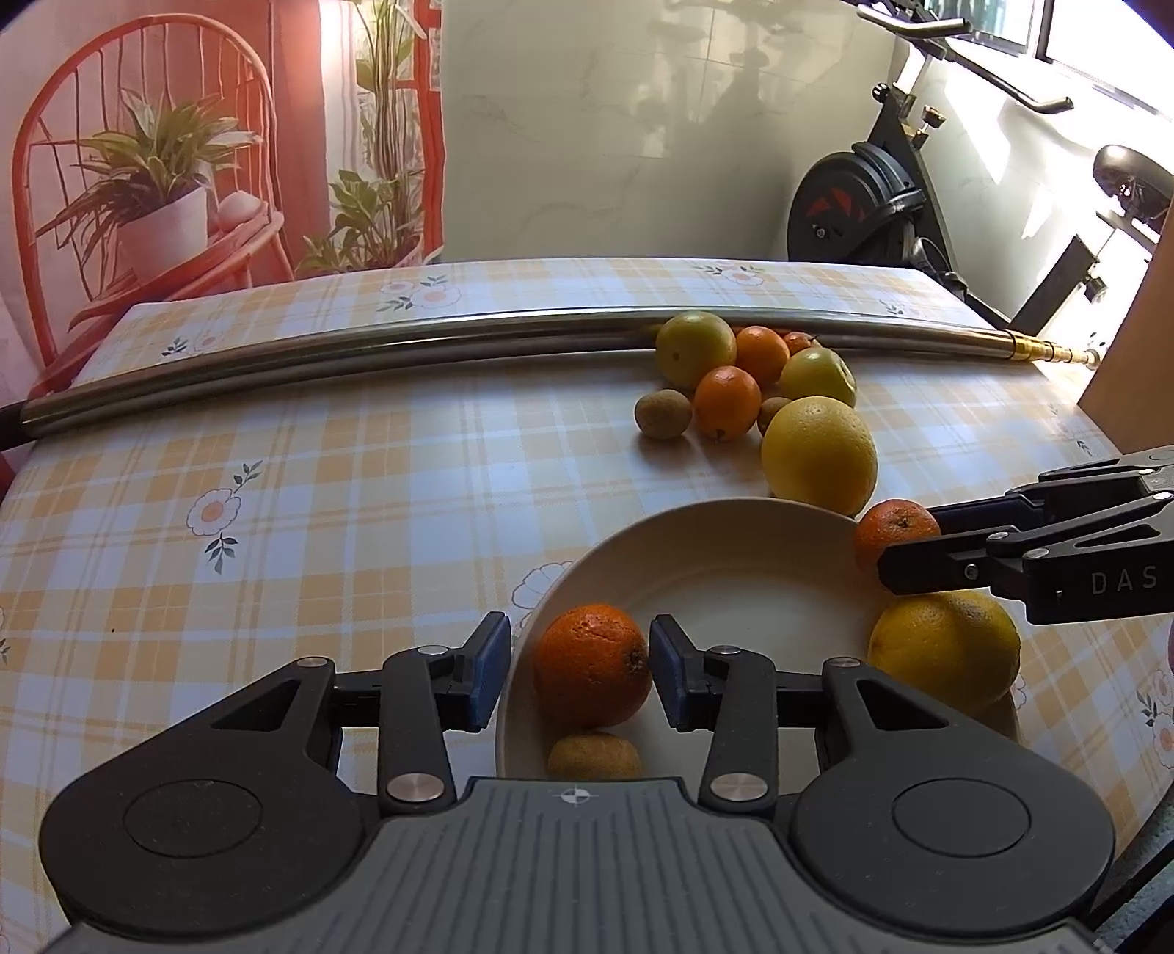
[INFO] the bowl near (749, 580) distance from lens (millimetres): 219
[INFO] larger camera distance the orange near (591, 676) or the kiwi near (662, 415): kiwi
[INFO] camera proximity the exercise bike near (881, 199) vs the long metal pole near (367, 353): long metal pole
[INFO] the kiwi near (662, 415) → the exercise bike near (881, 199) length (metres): 1.15
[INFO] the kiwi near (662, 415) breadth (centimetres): 3
